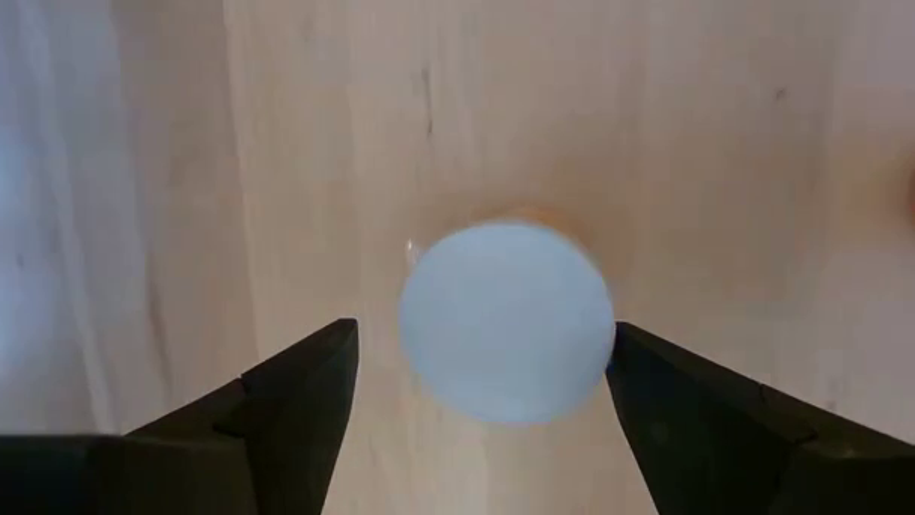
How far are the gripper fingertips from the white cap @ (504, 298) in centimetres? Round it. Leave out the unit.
2
